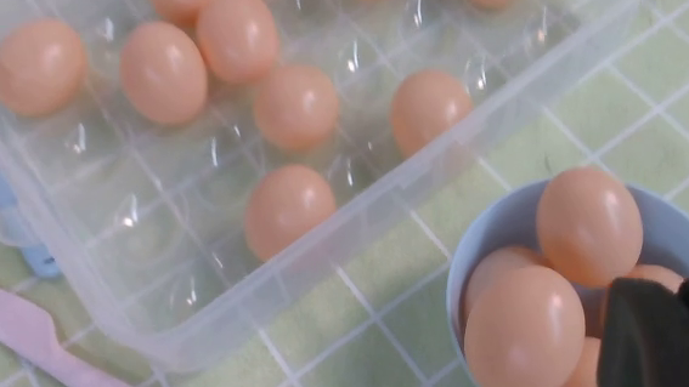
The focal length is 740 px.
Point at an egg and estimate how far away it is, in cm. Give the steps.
Pixel: (44, 67)
Edge pixels: (43, 18), (43, 114)
Apparent size = 114 − 18 = 96 px
Real size ≈ 5.1 cm
Distance from the camera = focal length × real size ÷ apparent size = 740 × 5.1 ÷ 96 = 39.3 cm
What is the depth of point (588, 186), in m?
0.303
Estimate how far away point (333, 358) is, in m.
0.345
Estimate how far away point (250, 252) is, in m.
0.366
